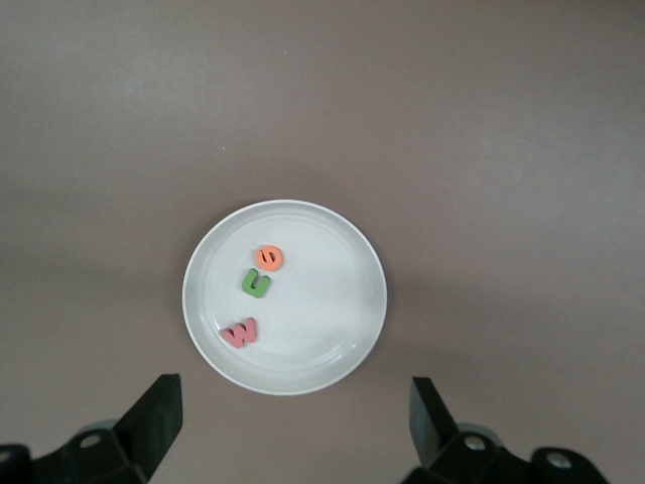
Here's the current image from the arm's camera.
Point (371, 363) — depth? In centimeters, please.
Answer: 42.0
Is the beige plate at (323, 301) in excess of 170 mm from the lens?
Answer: Yes.
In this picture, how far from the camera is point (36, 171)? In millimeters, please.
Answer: 374
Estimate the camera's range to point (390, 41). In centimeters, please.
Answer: 36.7
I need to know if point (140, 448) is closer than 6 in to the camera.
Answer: Yes.
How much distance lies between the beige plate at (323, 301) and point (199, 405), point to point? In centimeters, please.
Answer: 17.9
